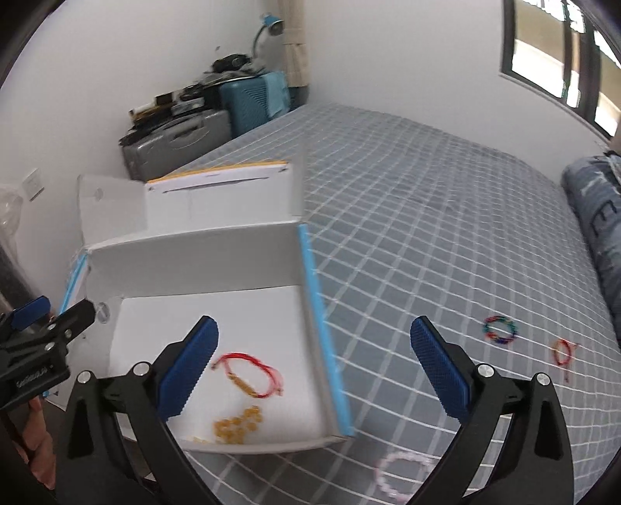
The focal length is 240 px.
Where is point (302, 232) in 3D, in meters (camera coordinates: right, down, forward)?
(-0.016, -0.023, 0.268)

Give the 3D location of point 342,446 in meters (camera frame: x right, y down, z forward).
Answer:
(0.029, 0.213, 0.200)

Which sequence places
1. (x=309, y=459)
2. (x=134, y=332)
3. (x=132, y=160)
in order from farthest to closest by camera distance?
(x=132, y=160) → (x=134, y=332) → (x=309, y=459)

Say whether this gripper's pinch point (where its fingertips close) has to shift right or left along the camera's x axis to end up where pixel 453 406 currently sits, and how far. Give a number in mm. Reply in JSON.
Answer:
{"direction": "right", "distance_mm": 47}

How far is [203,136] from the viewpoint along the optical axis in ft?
2.585

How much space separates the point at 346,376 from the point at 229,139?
3.281ft

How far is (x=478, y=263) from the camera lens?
0.408 m

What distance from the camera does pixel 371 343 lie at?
0.963ft

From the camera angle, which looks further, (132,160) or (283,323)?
(132,160)

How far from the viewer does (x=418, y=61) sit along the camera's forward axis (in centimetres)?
74.1

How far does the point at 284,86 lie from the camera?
98.7cm

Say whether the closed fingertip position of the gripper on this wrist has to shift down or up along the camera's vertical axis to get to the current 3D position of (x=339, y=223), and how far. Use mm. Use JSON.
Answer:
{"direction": "up", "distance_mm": 96}

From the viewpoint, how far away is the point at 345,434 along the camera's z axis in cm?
13.0

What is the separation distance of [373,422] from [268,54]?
150.0 cm

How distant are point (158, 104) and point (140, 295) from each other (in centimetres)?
84.7

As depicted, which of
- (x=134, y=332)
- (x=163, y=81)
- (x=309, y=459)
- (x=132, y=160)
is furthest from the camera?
(x=163, y=81)

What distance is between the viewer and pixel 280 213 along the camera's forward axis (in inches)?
19.34

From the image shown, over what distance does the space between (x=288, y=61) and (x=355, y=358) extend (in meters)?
1.265

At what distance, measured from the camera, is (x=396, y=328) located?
0.309 m

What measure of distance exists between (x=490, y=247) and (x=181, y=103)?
1.166 m

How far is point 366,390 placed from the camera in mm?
248

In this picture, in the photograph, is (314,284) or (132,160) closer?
(314,284)

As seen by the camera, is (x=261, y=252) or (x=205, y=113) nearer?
(x=261, y=252)

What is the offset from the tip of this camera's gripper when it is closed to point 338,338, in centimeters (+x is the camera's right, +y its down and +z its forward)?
(2.7, 7.5, 16.9)

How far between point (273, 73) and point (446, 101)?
0.832 meters

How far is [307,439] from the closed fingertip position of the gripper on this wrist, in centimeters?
18.7

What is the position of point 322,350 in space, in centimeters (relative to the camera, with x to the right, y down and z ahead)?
(0.4, 7.7, 17.9)
